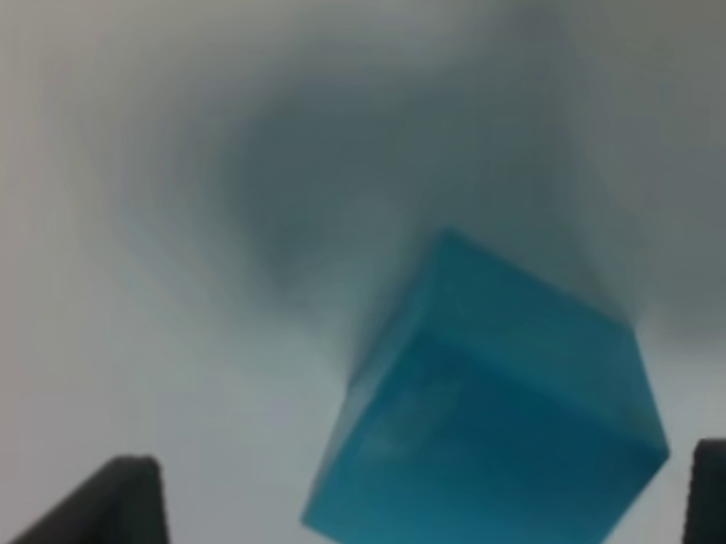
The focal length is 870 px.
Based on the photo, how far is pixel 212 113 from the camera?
15.2cm

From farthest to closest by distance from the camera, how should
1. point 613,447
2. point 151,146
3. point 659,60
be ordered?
point 151,146, point 659,60, point 613,447

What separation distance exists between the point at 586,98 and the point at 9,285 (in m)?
0.112

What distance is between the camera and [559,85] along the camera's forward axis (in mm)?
140

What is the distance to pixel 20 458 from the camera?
18.2 cm

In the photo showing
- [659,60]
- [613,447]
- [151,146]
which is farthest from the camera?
[151,146]

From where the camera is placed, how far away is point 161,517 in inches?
4.56

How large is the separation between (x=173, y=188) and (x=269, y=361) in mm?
36

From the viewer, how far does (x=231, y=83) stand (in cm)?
15.0

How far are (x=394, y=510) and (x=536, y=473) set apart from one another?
2.1cm

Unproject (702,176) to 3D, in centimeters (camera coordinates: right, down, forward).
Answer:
(5.5, -1.5, 14.0)

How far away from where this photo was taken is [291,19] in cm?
14.5

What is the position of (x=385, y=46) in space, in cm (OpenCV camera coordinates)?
(0.4, -3.7, 14.3)

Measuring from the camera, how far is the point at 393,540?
12.5 centimetres

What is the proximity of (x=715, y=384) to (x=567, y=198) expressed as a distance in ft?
0.137

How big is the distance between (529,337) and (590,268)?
0.026 m

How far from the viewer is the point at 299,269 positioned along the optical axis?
15.8cm

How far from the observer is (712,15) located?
133 mm

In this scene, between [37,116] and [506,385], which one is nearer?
[506,385]

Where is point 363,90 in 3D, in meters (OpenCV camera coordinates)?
(0.000, -0.030, 0.146)

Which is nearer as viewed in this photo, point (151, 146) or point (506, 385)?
point (506, 385)

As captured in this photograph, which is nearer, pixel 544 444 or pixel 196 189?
pixel 544 444
